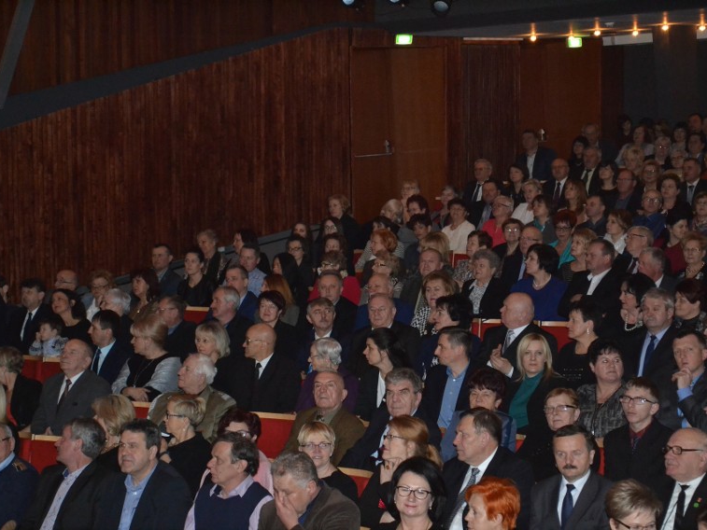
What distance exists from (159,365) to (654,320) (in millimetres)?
2794

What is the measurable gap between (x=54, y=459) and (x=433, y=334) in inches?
89.4

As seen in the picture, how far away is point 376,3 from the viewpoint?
11.9 m

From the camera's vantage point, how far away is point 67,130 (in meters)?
8.81

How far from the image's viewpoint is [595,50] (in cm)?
1461

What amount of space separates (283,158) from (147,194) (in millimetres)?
1852

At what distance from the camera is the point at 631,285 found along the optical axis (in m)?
6.41

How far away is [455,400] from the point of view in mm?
5783

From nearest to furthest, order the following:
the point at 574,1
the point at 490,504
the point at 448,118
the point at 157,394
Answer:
the point at 490,504
the point at 157,394
the point at 574,1
the point at 448,118

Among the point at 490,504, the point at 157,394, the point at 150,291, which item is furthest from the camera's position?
the point at 150,291

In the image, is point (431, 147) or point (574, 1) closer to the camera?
point (574, 1)

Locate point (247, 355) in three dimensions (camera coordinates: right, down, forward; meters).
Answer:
(-0.61, 0.51, 6.28)

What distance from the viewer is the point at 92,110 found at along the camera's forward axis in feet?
29.6

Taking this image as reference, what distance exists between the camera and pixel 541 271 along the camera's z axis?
7.20m

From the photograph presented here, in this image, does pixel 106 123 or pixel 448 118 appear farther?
pixel 448 118

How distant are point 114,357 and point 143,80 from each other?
3.40 m

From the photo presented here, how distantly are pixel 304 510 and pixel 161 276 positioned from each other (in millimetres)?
4619

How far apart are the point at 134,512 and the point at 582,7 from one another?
288 inches

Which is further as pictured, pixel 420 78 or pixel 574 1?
pixel 420 78

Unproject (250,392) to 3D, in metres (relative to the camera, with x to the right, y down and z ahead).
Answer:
(-0.58, 0.72, 6.21)

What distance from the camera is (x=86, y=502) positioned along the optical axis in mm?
4829

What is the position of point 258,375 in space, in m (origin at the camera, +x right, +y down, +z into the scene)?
(-0.54, 0.63, 6.24)

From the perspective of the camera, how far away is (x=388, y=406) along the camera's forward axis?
520 cm
